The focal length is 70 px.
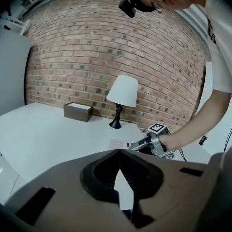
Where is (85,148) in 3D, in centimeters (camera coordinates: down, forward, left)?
(14.6, 28.6, 13.9)

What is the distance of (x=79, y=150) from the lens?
0.861ft

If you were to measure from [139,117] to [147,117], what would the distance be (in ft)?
0.299

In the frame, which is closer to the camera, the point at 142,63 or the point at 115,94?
the point at 115,94

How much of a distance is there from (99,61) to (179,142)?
71.1 centimetres

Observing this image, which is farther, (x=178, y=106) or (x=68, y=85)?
(x=178, y=106)

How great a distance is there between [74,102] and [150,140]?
2.150 feet

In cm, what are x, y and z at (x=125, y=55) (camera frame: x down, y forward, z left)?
(-49.3, 44.9, -7.4)

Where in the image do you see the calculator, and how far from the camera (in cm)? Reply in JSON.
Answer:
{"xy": [117, 145], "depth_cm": 35.1}

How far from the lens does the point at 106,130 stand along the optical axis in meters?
0.461

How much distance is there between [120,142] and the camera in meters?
0.382

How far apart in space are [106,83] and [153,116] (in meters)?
0.560

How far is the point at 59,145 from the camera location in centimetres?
24.5

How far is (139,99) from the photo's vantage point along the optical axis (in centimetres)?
59.2

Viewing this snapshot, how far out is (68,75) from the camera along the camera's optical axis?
0.484m

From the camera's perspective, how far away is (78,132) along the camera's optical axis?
1.184 feet

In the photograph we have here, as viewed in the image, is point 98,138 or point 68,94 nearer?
point 98,138

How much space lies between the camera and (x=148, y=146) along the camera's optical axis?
9.88 inches
